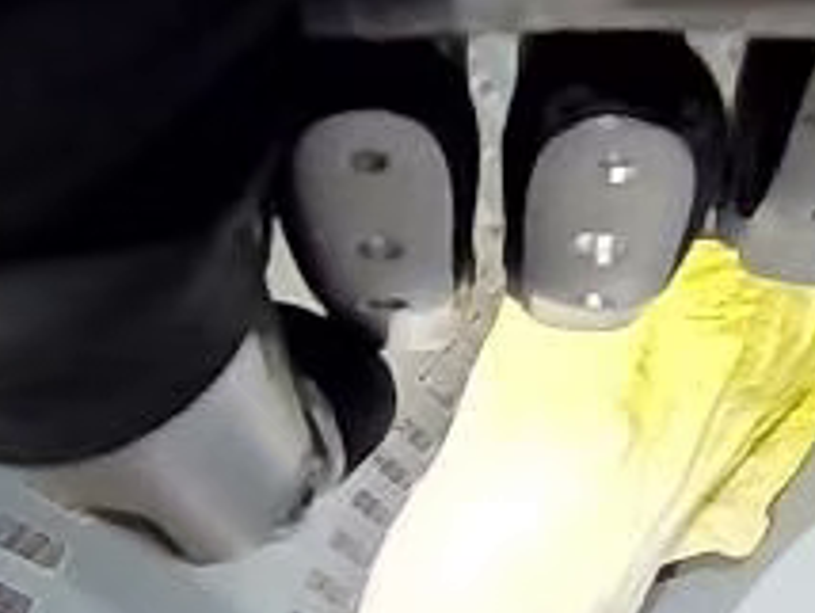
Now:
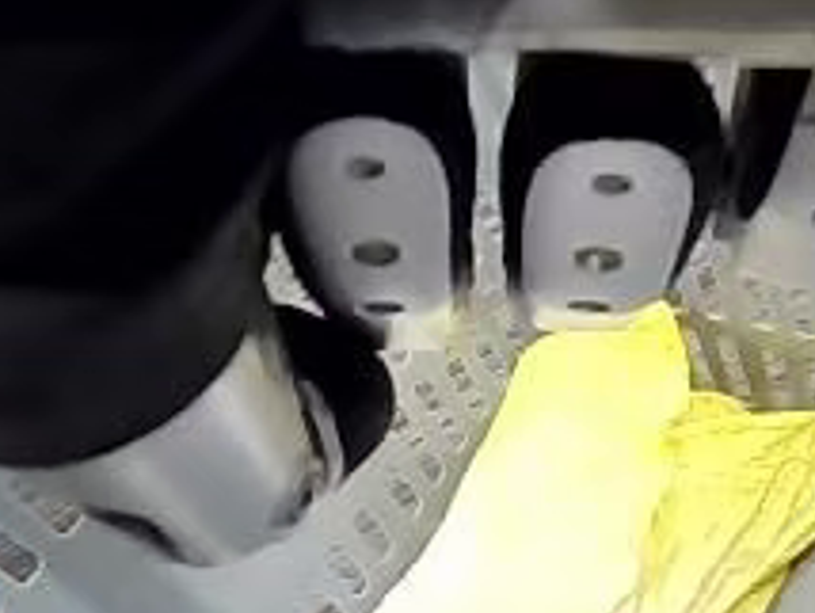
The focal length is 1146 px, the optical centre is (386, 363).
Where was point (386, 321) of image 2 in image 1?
on the gripper
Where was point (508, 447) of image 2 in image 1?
hidden
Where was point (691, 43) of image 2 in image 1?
on the gripper
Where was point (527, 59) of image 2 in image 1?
on the gripper
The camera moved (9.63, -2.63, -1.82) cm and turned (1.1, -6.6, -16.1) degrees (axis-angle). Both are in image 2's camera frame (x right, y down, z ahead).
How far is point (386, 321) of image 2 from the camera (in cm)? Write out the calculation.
Match in image 1: it moves with the camera, so can't triangulate
Depth ≈ 10.3 cm
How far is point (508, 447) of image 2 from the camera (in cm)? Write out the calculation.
Match in image 1: hidden, so can't triangulate
Depth ≈ 31.1 cm
